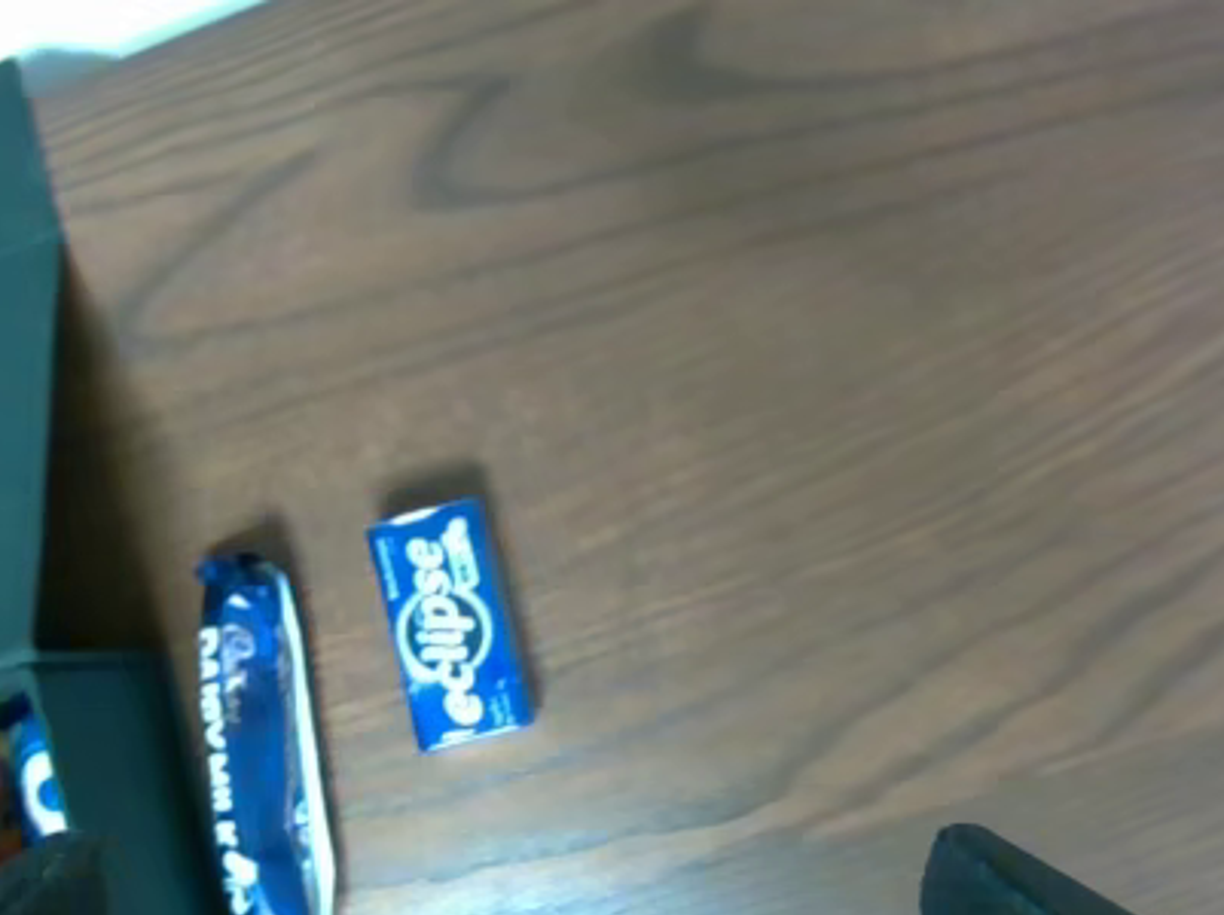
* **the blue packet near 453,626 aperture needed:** 4 cm.
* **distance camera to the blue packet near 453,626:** 32 cm.
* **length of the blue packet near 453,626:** 8 cm.
